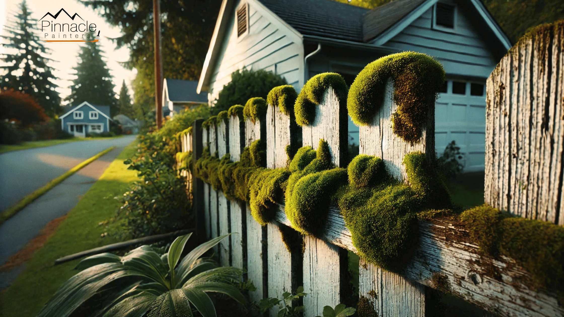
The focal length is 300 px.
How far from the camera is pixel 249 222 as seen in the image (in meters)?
2.06

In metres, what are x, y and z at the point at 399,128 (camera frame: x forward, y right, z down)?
(0.93, 0.37, -0.09)

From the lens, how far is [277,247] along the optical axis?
67.1 inches

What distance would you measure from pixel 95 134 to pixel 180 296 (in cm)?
4385

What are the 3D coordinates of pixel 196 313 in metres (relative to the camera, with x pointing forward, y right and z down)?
(1.83, -0.53, 0.96)

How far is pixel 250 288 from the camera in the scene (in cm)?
190

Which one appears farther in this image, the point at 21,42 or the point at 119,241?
the point at 21,42

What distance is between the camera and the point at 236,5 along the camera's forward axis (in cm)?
907

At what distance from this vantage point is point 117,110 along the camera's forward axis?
2170 inches

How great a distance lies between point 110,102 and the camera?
52.6 meters

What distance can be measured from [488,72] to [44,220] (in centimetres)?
1135

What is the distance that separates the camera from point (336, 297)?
1.29 m

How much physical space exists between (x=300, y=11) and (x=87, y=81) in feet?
187

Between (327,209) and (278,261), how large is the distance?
2.17 ft

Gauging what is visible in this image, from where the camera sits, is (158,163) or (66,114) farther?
(66,114)

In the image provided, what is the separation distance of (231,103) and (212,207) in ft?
9.86

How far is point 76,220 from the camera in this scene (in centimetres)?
503

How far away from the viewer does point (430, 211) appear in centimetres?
85

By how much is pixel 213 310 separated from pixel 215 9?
19329mm

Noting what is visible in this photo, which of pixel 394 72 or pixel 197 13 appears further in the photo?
pixel 197 13

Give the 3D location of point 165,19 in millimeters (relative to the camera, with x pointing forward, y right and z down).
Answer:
(18031, -7098, -8461)

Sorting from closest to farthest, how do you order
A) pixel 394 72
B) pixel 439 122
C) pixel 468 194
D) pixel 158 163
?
pixel 394 72, pixel 158 163, pixel 468 194, pixel 439 122

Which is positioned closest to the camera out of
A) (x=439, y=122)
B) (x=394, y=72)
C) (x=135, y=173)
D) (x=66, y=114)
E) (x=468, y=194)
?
(x=394, y=72)
